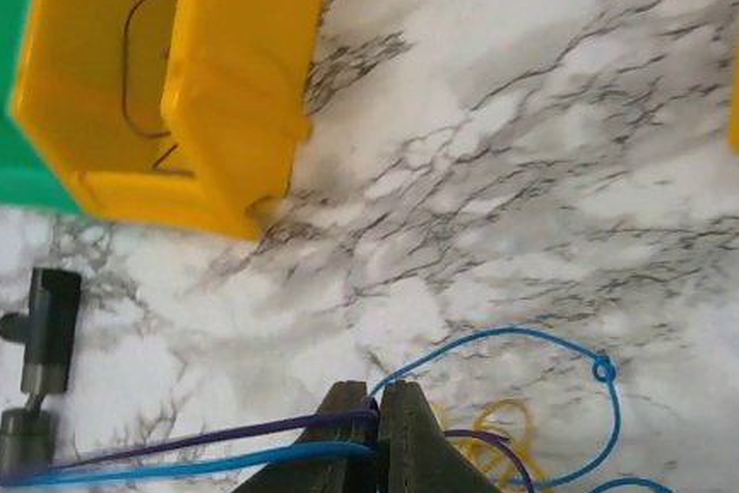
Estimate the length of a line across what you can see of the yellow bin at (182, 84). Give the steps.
Physical size ≈ 12.9 cm
Edge pixels: (30, 21), (306, 73)
Size in the image = √((306 - 30)² + (73 - 21)²) = 281 px
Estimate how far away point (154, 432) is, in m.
0.358
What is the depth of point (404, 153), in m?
0.285
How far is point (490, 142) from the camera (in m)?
0.262
